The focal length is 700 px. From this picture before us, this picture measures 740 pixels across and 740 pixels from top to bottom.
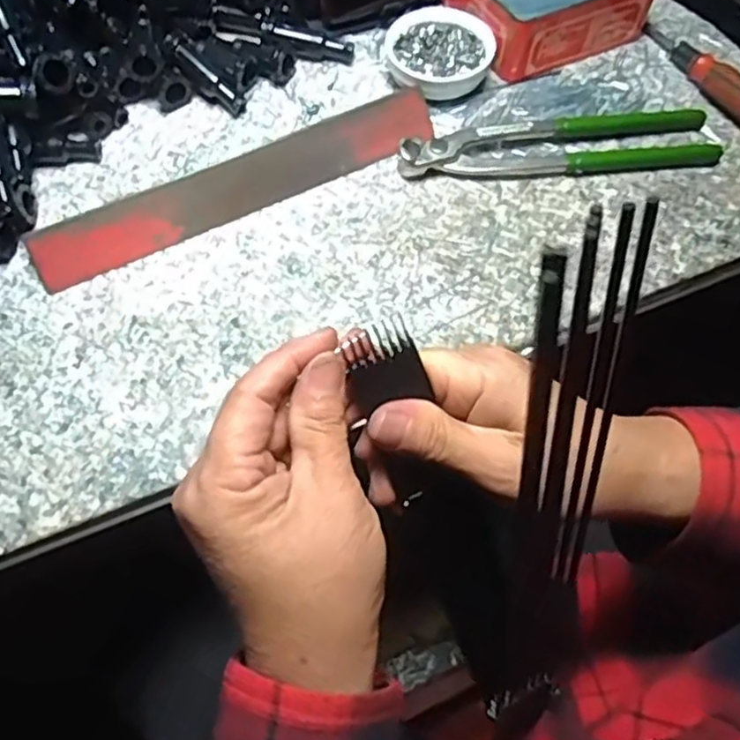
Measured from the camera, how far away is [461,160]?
1.429 feet

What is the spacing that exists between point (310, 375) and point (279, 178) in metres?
0.22

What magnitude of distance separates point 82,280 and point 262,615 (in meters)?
0.25

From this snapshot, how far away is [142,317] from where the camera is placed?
1.283 feet

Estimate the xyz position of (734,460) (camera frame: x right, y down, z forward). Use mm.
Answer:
(149, 36, 303)

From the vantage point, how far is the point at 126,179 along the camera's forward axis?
43.9cm

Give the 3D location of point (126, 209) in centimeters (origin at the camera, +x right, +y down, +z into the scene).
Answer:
(-14.4, -9.5, 40.1)

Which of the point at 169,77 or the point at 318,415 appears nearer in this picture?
the point at 318,415

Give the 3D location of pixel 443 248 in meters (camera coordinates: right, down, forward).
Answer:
(0.043, -0.073, 0.419)

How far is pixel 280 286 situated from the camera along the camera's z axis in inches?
15.83

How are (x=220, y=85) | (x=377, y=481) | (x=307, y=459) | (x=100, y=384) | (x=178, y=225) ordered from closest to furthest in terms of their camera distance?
(x=307, y=459)
(x=377, y=481)
(x=100, y=384)
(x=178, y=225)
(x=220, y=85)

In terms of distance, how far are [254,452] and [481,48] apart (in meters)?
0.36

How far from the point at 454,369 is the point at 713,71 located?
33.4 centimetres

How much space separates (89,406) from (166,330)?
0.190ft

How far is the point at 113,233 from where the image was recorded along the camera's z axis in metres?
0.40

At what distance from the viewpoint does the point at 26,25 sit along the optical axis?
1.367 feet

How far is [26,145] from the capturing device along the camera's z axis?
0.41 meters

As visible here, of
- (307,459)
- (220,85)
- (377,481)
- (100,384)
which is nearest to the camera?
(307,459)

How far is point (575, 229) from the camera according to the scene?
16.78 inches

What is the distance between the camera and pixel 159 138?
1.496ft

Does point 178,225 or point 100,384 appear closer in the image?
point 100,384

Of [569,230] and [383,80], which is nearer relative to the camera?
[569,230]

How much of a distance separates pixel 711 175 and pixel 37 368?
1.385 feet
